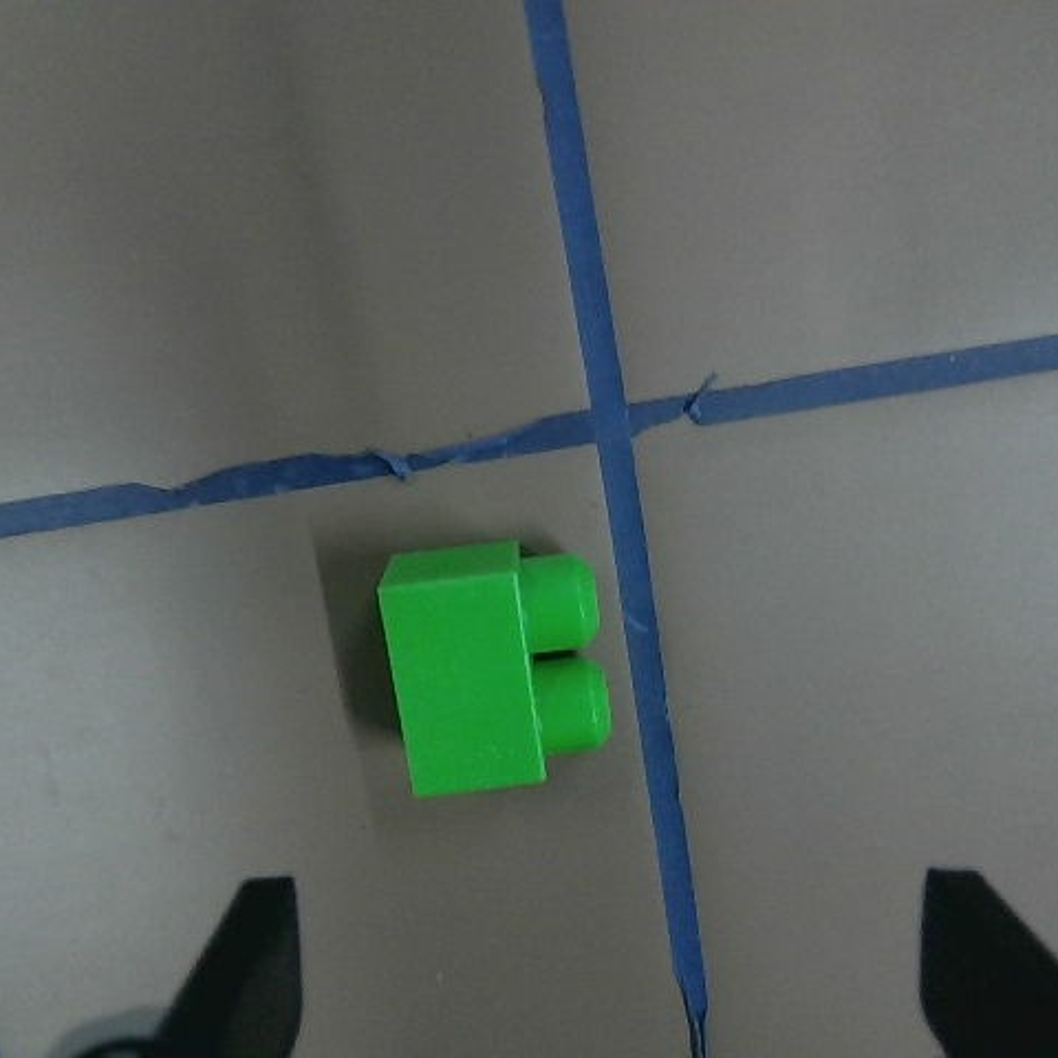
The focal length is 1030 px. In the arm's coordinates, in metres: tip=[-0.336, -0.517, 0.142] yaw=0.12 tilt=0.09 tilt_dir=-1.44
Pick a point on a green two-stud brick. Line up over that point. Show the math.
Green two-stud brick: at (474, 671)
Going straight down, the gripper lands at: (572, 651)
Gap right in the picture ≈ -0.026 m
Gap up in the picture ≈ -0.002 m
Picture right, in the arm's axes = (cos(yaw), sin(yaw)) = (cos(0.12), sin(0.12)) = (0.993, 0.120)
Picture up, in the arm's axes = (-sin(yaw), cos(yaw)) = (-0.120, 0.993)
Move = gap right × picture right + gap up × picture up = -0.026 × (0.993, 0.120) + (-0.002) × (-0.120, 0.993) = (-0.026, -0.005) m
Target = tip + move = (-0.336, -0.517) + (-0.026, -0.005) = (-0.362, -0.522) m
Length of the move = √((-0.026)² + (-0.005)²) = 0.026 m
Lined up before moving (within 0.02 m)? 0.026 ≥ 0.02, so no
